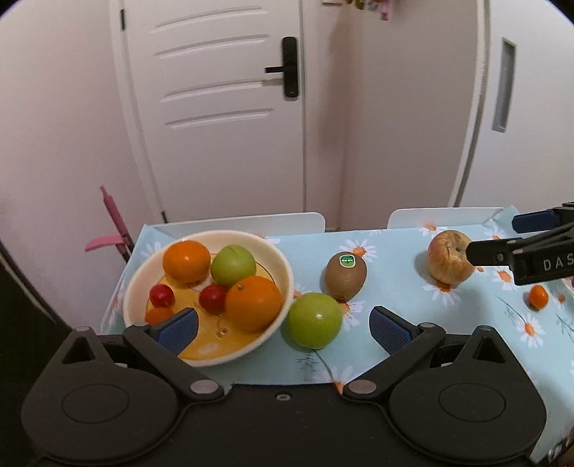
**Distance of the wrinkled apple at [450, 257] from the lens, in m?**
0.281 m.

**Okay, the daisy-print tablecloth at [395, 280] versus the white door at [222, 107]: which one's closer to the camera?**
The daisy-print tablecloth.

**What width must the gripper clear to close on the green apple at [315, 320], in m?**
0.052 m.

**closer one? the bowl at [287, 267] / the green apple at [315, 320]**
The green apple.

